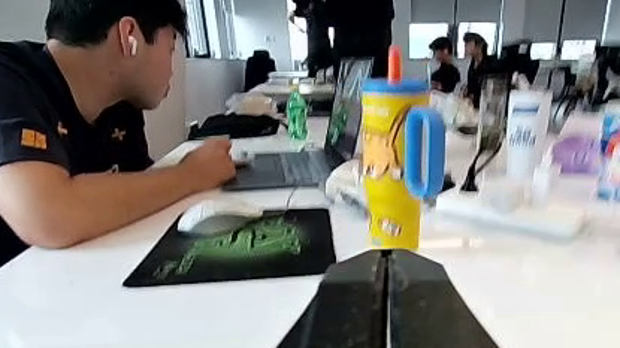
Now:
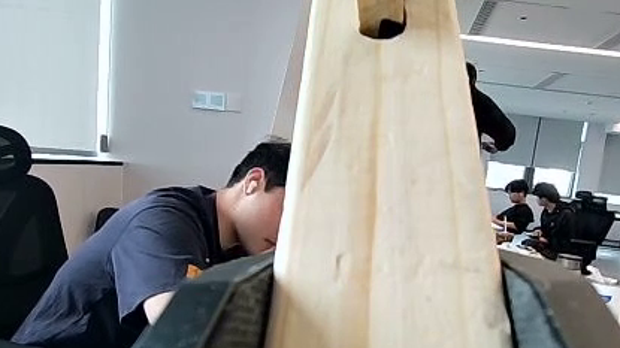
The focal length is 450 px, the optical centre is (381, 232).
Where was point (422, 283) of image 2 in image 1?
moved
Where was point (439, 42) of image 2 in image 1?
moved
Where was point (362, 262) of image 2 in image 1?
moved
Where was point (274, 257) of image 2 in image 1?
moved
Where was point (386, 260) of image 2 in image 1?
moved
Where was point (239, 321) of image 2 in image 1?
on the gripper
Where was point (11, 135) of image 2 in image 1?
out of view
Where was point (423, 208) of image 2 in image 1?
moved
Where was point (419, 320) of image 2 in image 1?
moved
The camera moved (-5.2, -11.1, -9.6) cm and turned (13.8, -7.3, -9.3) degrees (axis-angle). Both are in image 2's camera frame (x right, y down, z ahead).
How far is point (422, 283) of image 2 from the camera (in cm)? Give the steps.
Match in image 1: it moved, so can't triangulate
Depth by eye: about 8.0 cm
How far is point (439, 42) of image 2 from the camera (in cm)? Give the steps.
Match in image 1: it moved, so can't triangulate
Depth by eye: about 10.6 cm
